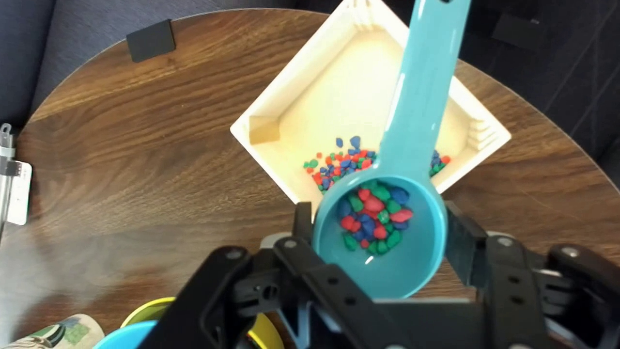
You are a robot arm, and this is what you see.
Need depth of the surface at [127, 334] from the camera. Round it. Somewhere near 29 centimetres.
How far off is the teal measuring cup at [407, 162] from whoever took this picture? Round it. Around 16 centimetres.
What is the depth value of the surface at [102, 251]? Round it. Its depth is about 41 centimetres.
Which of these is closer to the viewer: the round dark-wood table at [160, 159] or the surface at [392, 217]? The surface at [392, 217] is nearer.
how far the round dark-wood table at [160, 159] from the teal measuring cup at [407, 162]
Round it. Straight line: 29 centimetres.
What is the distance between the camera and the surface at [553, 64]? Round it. Approximately 86 centimetres.
